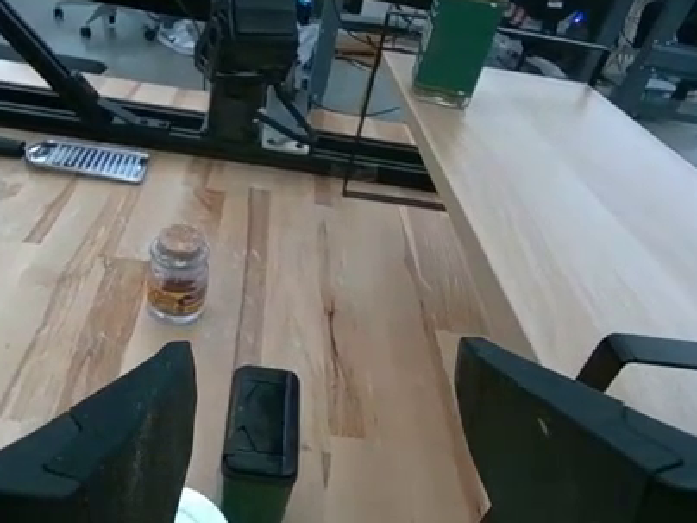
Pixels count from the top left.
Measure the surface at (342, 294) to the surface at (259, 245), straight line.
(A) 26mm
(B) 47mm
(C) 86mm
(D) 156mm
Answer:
(C)
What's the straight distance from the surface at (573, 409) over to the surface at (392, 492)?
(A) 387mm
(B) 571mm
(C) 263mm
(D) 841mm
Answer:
(C)
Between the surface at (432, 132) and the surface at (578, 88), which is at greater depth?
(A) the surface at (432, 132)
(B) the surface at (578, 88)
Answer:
(B)
